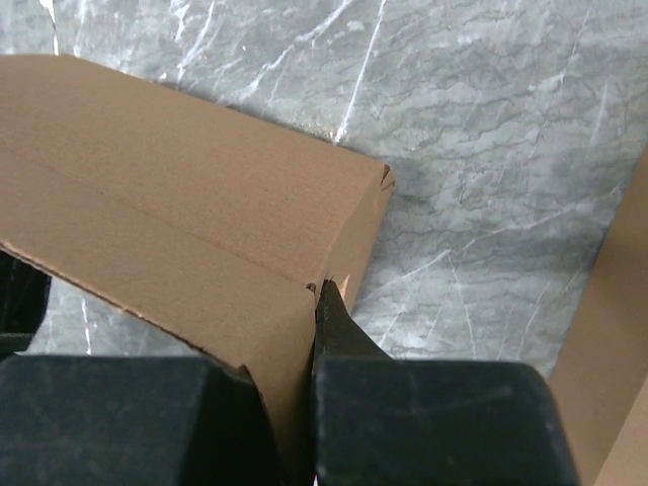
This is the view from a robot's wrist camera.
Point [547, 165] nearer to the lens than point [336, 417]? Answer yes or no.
no

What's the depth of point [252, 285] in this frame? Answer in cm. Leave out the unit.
9.4

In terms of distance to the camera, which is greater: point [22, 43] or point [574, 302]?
point [22, 43]

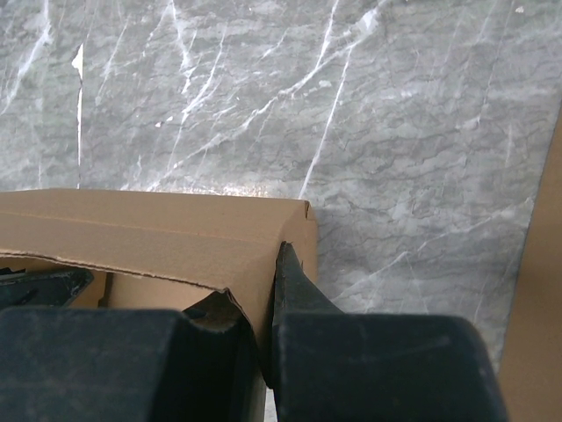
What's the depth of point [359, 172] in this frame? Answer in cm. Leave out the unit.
24.7

